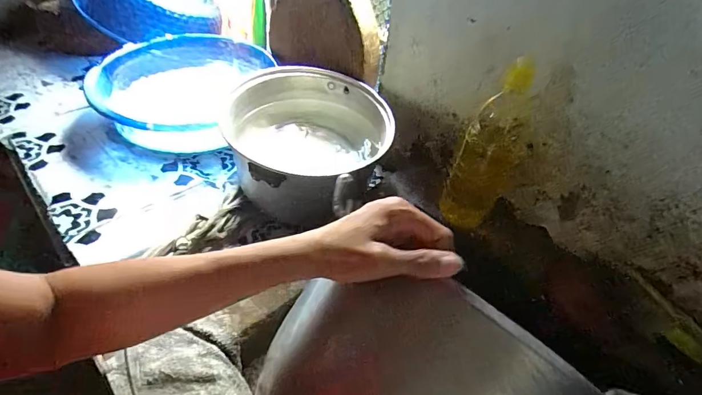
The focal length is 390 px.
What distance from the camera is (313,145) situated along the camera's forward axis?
28.06 inches

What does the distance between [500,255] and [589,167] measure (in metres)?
0.200

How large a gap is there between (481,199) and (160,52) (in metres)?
0.784

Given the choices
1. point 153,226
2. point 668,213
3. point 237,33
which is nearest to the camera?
point 668,213

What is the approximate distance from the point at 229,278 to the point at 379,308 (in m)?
0.129

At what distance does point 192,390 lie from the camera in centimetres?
42.9

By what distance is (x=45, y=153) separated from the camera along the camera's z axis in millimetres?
720

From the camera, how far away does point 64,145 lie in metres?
0.742

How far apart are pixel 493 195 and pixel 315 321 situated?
1.300 ft

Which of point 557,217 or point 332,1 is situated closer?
point 557,217

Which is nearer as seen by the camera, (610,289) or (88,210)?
(610,289)

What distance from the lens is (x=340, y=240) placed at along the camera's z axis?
284mm

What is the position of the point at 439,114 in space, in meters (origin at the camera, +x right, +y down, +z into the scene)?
(0.147, -0.139, 0.652)

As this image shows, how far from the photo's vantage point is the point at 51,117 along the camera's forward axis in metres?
0.832

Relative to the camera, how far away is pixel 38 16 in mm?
1029

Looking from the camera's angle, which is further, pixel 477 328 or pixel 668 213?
pixel 668 213

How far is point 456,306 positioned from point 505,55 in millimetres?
382

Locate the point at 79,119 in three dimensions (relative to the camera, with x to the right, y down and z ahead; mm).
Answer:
(-565, -162, 814)

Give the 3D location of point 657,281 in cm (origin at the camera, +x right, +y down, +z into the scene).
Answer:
(41.1, 11.3, 52.4)

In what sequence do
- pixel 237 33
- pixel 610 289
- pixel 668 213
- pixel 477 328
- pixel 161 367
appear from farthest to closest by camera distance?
pixel 237 33
pixel 610 289
pixel 668 213
pixel 161 367
pixel 477 328

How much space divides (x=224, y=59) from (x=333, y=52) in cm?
32.9

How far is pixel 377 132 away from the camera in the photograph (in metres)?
0.724

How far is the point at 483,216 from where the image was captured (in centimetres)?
65.0
